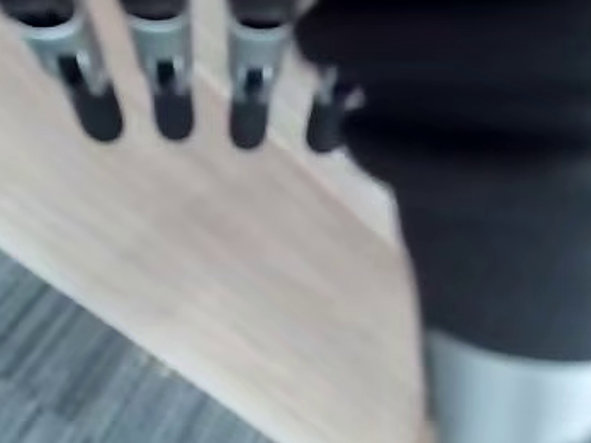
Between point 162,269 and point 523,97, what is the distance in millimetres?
583

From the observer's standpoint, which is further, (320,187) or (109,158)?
(320,187)

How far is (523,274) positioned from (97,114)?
0.13 m

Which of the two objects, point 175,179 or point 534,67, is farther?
point 175,179

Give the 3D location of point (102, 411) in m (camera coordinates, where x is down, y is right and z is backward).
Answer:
(0.217, -0.221, -0.563)

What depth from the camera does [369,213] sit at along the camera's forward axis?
0.75 meters

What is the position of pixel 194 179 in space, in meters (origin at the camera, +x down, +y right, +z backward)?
(-0.056, -0.130, -0.649)

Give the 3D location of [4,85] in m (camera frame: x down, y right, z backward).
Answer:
(-0.151, -0.322, -0.549)

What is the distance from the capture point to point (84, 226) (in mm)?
555

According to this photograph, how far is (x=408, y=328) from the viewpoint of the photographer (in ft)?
2.50

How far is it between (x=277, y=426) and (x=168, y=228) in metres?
0.28

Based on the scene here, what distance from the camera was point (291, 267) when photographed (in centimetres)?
68.6

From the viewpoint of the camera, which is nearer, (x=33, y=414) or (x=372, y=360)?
(x=33, y=414)

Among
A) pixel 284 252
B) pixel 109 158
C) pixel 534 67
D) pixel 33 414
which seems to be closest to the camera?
pixel 534 67

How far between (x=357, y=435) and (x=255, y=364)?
17.2 centimetres

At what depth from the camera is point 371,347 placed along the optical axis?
2.351ft

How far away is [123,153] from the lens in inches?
23.82

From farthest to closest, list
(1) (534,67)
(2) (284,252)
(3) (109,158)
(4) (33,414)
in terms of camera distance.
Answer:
1. (2) (284,252)
2. (3) (109,158)
3. (4) (33,414)
4. (1) (534,67)

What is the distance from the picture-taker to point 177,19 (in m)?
0.12

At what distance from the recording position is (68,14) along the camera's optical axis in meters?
0.10

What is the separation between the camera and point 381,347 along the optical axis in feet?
2.38

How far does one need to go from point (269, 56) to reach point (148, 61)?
4.3 cm

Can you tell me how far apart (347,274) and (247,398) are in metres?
0.23
